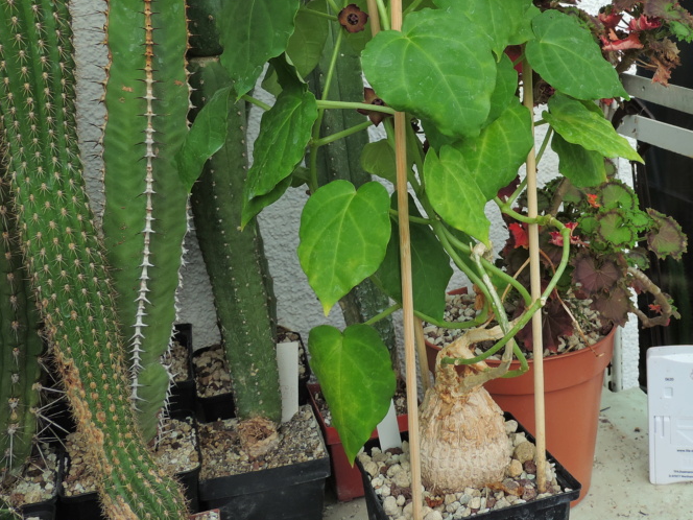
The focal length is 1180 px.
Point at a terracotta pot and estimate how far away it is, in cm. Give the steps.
Location: (560, 404)
Edge pixels: (430, 345), (591, 481)
Apparent size = √((591 − 430)² + (481 − 345)²) = 211 px
Real size ≈ 16.0 cm
Distance = focal length × real size ÷ apparent size = 1180 × 16.0 ÷ 211 = 89.5 cm
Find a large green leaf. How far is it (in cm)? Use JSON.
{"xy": [260, 16], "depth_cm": 67.0}
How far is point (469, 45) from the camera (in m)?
0.645
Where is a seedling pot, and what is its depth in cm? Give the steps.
Location: (337, 455)
Edge pixels: (316, 384), (357, 498)
Apparent size = √((357 − 316)² + (498 − 384)²) = 121 px
Real size ≈ 9.5 cm
Distance = focal length × real size ÷ apparent size = 1180 × 9.5 ÷ 121 = 92.6 cm
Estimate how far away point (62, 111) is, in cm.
80.0
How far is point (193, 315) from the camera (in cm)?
100.4
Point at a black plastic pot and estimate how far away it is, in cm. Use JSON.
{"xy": [94, 506], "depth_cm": 81.2}
